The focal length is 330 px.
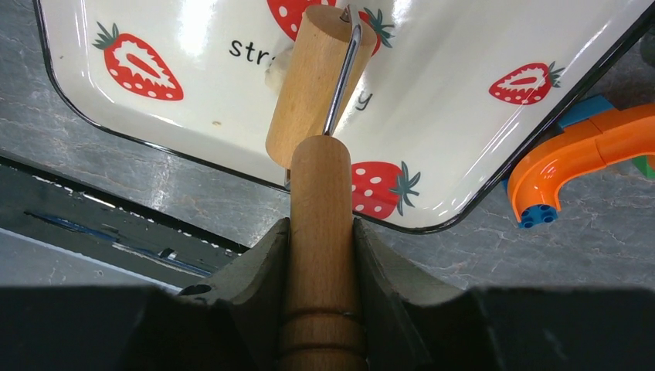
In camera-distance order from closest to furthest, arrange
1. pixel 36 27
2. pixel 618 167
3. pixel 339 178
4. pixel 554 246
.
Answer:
pixel 339 178
pixel 36 27
pixel 618 167
pixel 554 246

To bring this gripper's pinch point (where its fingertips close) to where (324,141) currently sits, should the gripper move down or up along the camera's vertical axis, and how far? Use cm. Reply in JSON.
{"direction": "up", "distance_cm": 3.8}

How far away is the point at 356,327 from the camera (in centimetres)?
10.3

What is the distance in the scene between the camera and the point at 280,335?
0.092 m

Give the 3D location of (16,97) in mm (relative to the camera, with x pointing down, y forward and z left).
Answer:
(-77, 282, 263)

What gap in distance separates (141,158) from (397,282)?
0.309 meters

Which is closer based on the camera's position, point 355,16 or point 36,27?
point 355,16

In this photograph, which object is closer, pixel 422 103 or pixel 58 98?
pixel 422 103

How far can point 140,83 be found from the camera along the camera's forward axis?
10.25 inches

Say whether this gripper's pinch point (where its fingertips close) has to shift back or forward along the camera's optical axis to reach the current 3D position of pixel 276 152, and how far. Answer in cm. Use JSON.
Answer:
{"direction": "forward", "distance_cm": 6.4}

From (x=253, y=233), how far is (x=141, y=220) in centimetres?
12.6

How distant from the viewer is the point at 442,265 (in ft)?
1.230

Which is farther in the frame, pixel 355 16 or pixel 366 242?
pixel 355 16

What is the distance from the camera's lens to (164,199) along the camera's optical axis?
34.8cm

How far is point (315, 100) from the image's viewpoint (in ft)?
0.597

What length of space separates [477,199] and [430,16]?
0.161m

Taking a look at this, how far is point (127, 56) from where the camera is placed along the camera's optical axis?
0.248 metres

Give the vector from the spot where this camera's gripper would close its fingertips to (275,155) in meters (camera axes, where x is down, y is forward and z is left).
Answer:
(-0.037, 0.065, 0.031)

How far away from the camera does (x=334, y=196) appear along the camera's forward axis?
134 mm

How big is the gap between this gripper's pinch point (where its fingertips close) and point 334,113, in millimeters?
59

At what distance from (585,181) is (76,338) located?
355 millimetres

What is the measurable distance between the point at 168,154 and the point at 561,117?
1.066ft

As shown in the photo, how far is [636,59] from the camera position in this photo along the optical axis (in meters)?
0.220

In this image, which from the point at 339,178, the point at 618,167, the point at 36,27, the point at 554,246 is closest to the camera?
the point at 339,178

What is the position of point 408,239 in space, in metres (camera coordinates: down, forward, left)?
(0.055, 0.352, -0.087)

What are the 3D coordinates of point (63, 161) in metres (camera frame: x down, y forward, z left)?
(-0.025, 0.326, 0.258)

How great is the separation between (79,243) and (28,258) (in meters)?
0.101
